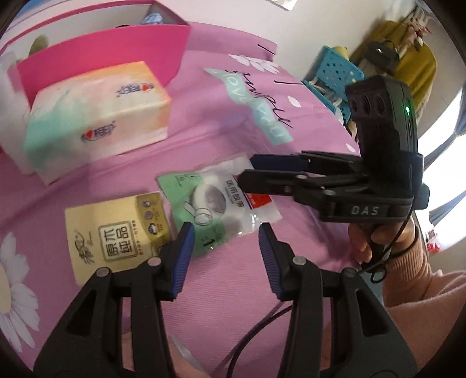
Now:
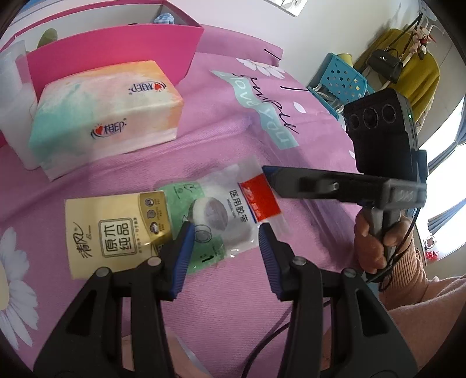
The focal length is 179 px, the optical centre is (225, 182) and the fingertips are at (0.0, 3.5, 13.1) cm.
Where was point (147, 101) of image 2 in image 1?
[135, 102]
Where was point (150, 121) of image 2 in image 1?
[139, 123]
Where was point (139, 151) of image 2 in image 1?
[131, 152]
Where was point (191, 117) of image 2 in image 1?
[182, 116]
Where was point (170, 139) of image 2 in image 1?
[161, 138]
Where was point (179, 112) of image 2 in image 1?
[168, 111]
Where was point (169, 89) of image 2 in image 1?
[157, 90]
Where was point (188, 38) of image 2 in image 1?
[176, 37]
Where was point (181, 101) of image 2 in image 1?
[169, 100]
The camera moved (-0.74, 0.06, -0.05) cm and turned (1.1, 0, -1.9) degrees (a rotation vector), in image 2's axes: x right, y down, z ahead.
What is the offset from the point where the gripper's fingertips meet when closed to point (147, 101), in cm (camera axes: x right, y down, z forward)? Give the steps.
Match in image 1: (135, 102)
Lens distortion: too large to triangulate
Depth ≈ 11.2 cm
Right of the camera ≈ -5.7 cm
Down from the camera ≈ -5.9 cm
Offset = (right, down, depth) - fingertips = (-5.7, -5.9, 11.2) - (0.0, 3.5, 13.1) = (-5.7, -9.4, -1.9) cm
Between the fingers? no
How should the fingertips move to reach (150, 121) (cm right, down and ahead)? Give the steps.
Match in image 1: (139, 123)
Lens distortion: too large to triangulate
Depth ≈ 12.4 cm
Right of the camera ≈ -5.8 cm
Down from the camera ≈ -4.7 cm
Offset = (right, down, depth) - fingertips = (-5.8, -4.7, 12.4) - (0.0, 3.5, 13.1) = (-5.8, -8.2, -0.7) cm
Between the fingers? no
